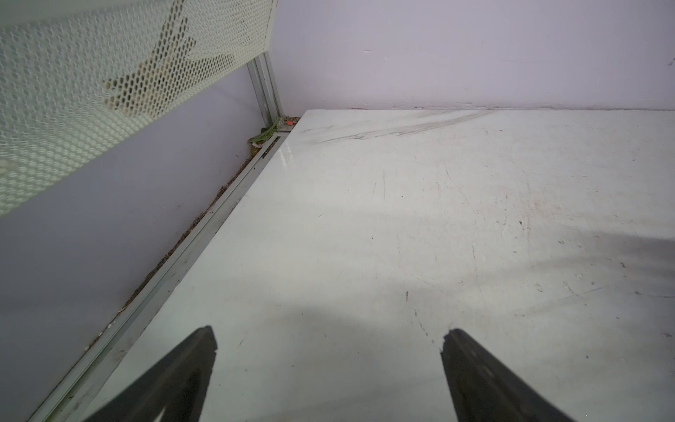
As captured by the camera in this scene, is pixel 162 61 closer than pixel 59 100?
No

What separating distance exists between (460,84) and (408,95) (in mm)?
77

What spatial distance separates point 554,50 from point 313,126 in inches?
13.37

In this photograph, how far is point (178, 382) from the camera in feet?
0.24

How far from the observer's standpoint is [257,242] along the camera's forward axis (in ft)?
0.82

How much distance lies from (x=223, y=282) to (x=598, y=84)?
508 millimetres

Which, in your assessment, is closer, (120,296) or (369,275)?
(369,275)

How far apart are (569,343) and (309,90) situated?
446mm

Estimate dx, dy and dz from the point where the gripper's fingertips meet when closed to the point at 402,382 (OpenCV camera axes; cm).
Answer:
(4.5, 5.4, 5.6)

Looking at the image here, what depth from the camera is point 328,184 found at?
0.30m

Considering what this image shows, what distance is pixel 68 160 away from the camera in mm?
113

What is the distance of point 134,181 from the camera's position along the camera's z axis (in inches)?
9.95

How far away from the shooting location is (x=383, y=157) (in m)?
0.32

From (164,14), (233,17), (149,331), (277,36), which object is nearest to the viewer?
(164,14)

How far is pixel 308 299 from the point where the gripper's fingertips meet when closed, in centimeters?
10.7

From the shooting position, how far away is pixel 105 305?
9.33 inches

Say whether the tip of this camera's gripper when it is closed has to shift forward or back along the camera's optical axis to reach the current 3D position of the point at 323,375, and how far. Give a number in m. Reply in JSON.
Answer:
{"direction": "forward", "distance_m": 0.065}

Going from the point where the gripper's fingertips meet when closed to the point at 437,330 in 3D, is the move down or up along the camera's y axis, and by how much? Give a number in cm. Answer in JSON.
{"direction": "down", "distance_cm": 3.2}

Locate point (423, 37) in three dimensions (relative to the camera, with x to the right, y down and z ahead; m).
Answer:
(0.129, -0.225, 0.333)

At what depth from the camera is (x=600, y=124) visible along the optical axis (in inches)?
11.98

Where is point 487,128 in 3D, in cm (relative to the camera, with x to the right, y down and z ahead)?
(21.9, -10.4, 33.3)

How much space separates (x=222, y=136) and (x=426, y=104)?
336mm

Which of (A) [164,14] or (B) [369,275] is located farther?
(B) [369,275]

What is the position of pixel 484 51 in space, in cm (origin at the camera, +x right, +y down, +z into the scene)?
(20.8, -20.0, 32.2)

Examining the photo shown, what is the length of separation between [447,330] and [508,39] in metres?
0.35

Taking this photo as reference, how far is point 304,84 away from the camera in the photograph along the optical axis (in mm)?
430

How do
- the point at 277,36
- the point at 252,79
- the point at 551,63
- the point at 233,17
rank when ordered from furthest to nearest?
1. the point at 252,79
2. the point at 277,36
3. the point at 551,63
4. the point at 233,17
